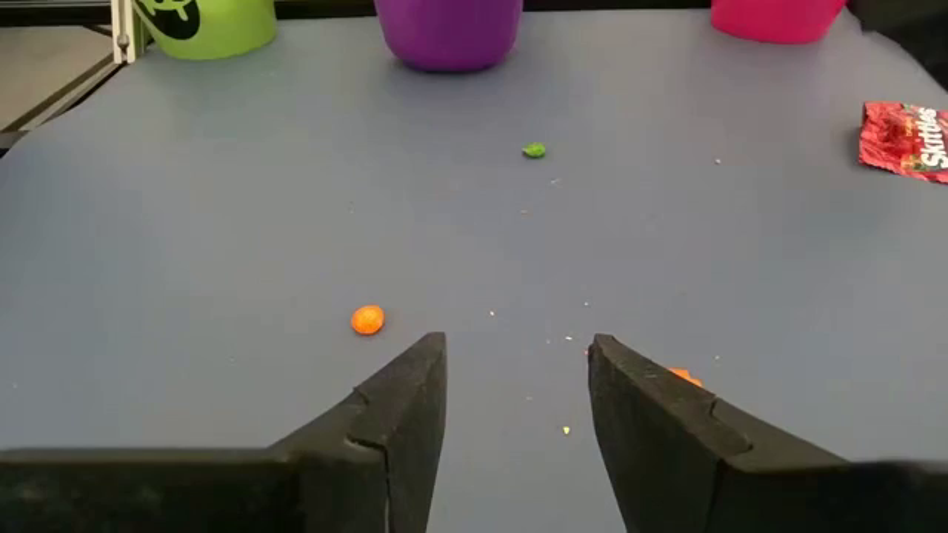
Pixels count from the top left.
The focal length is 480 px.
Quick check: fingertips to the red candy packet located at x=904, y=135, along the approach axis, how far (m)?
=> 0.226m.
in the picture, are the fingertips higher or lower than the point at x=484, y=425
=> Higher.
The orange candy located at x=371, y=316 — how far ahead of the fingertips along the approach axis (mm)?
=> 96mm.
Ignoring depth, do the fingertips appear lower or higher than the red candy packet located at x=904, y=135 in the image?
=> Lower.
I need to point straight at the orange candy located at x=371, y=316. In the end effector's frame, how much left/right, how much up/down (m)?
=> Left: 0.057m, down: 0.039m.
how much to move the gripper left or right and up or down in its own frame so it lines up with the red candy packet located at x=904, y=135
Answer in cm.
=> Right: 26.8cm, up: 2.8cm.
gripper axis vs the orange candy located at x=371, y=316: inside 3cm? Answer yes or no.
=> No.
